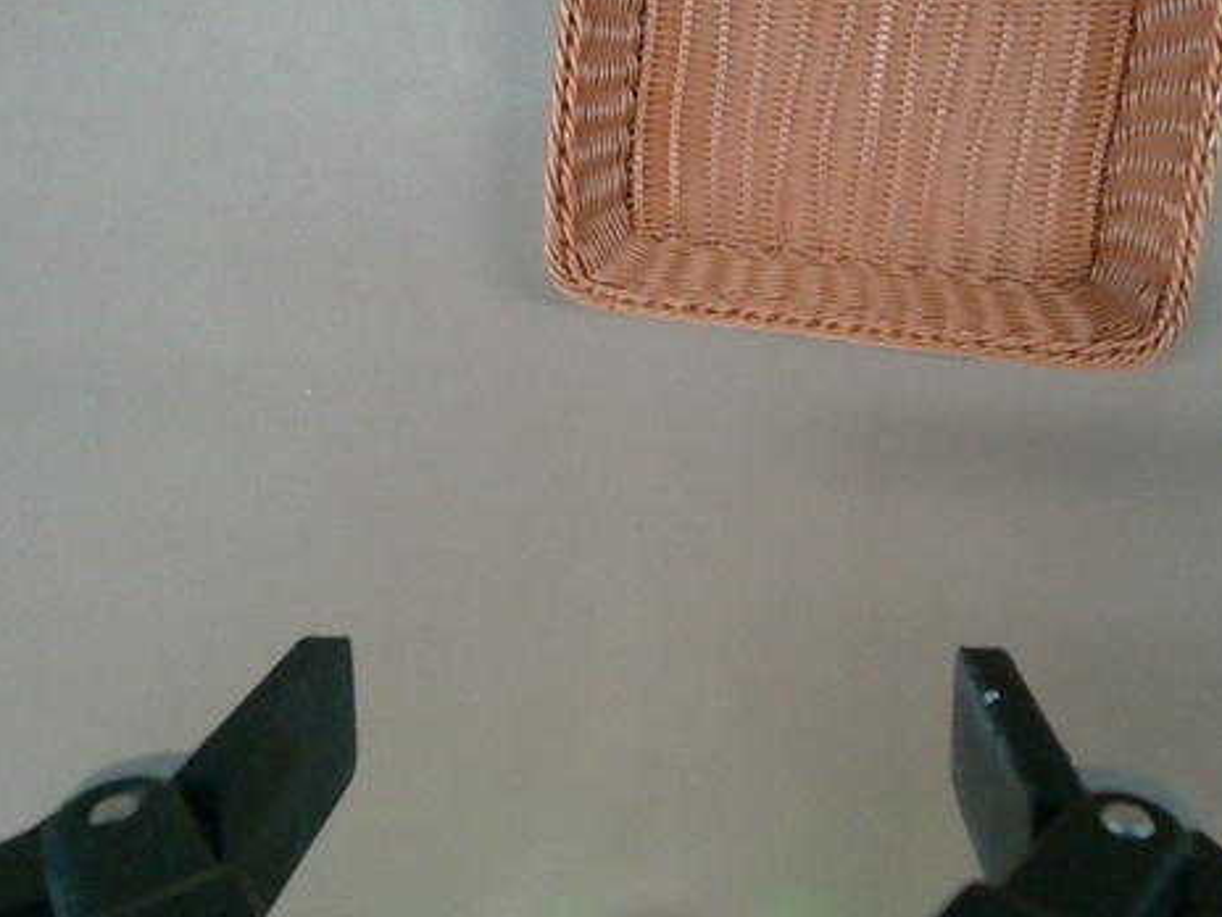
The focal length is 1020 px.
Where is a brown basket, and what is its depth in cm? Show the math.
Pixel: (896, 101)
Endpoints: (556, 61), (1221, 138)
Apparent size = √((1221 - 556)² + (138 - 61)²) = 669 px
Physical size ≈ 34.3 cm
Distance from the camera = focal length · physical size / apparent size = 1020 · 34.3 / 669 = 52.3 cm
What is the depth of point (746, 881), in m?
0.672
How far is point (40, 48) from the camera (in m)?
0.599
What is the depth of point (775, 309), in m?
0.557
